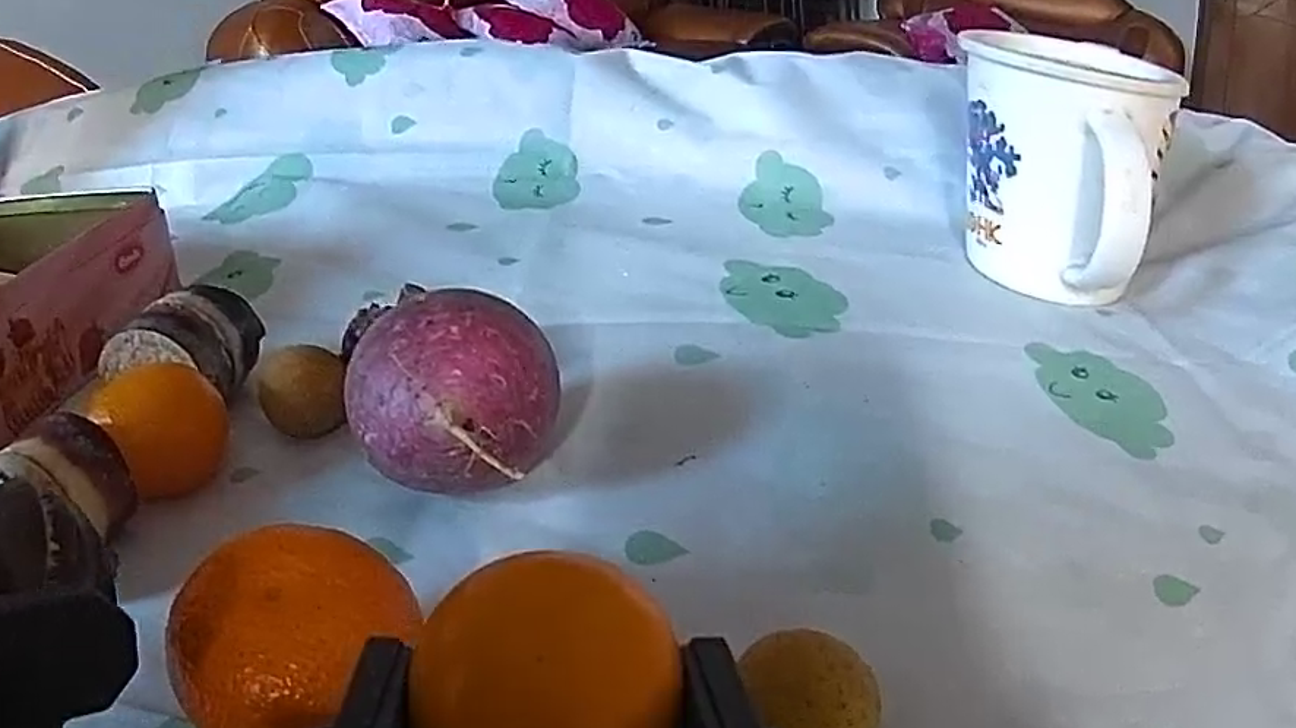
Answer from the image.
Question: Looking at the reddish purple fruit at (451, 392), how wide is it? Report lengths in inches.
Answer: about 2.0 in

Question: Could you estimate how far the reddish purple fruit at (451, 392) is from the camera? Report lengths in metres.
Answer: about 0.198 m

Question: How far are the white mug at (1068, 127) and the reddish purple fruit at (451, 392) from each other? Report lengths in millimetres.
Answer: about 246 mm

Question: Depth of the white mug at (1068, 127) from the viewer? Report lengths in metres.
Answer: about 0.272 m

